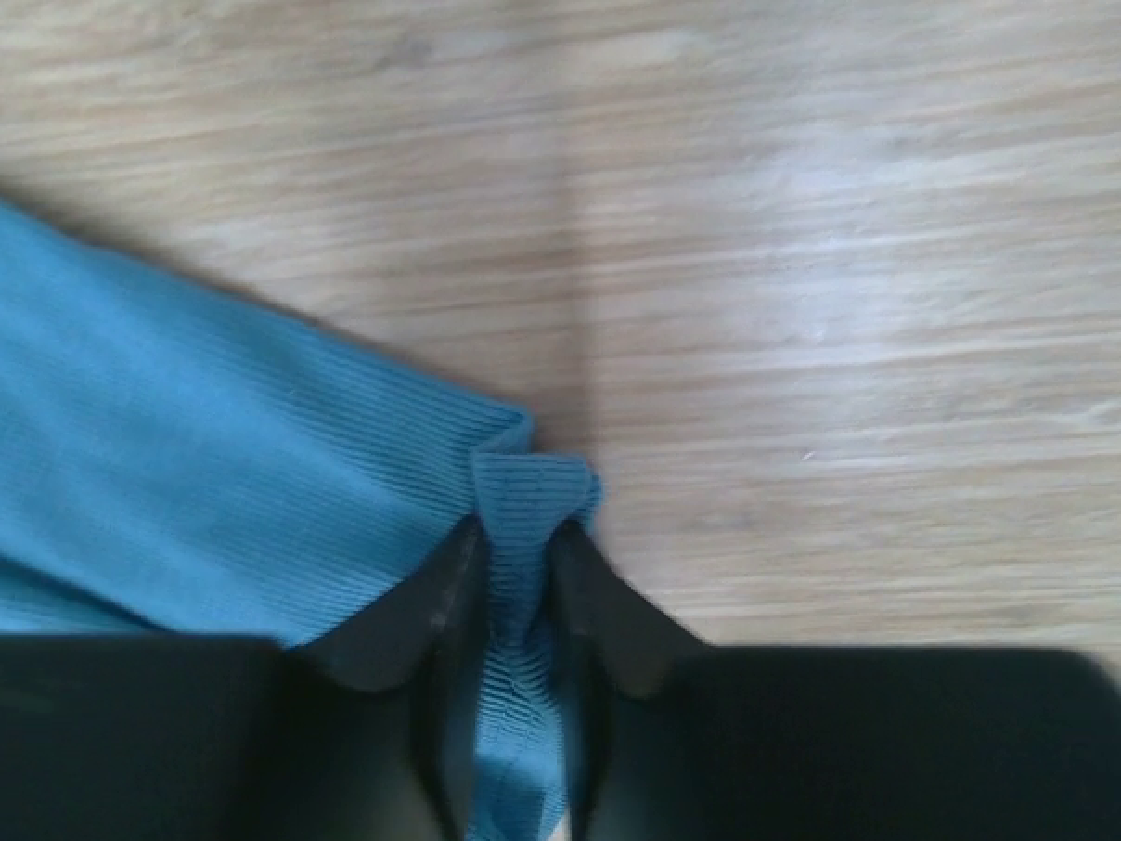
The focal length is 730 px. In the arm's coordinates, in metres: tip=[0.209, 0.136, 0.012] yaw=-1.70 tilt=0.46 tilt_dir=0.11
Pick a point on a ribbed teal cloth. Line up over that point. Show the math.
Ribbed teal cloth: at (166, 455)
Spot straight below the gripper: (516, 532)
Offset right in the picture ~ -0.072 m
Offset up in the picture ~ 0.015 m
Picture right, in the arm's axes = (cos(yaw), sin(yaw)) = (cos(-1.70), sin(-1.70)) = (-0.129, -0.992)
Picture up, in the arm's axes = (-sin(yaw), cos(yaw)) = (0.992, -0.129)
Move = offset right * picture right + offset up * picture up = -0.072 * (-0.129, -0.992) + 0.015 * (0.992, -0.129) = (0.024, 0.069) m
New position = tip + move = (0.209, 0.136) + (0.024, 0.069) = (0.233, 0.205) m
Length of the move = sqrt(0.024**2 + 0.069**2) = 0.073 m
Lined up before moving (within 0.02 m)? 0.073 >= 0.02, so no
